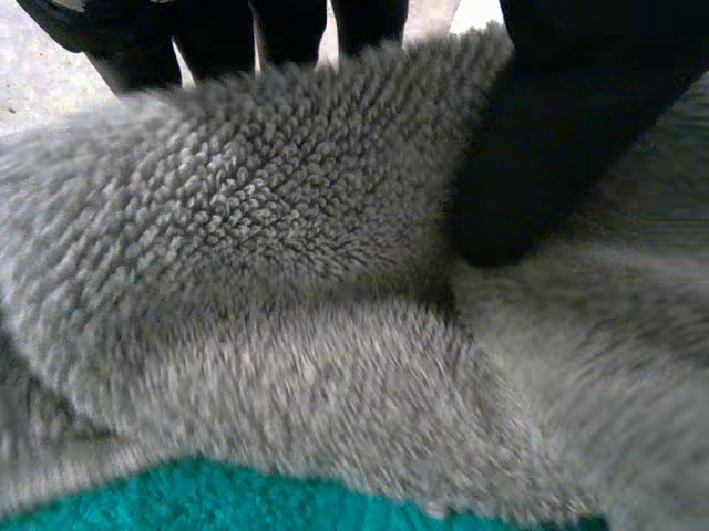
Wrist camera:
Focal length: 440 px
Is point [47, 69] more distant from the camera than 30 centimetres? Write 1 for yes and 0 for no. 1
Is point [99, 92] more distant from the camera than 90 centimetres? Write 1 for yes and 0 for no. 0
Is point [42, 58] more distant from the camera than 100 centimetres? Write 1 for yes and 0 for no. 0
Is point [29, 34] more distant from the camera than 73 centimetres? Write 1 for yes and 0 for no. 0
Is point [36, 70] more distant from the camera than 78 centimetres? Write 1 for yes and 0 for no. 0
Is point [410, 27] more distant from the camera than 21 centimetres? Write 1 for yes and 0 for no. 1
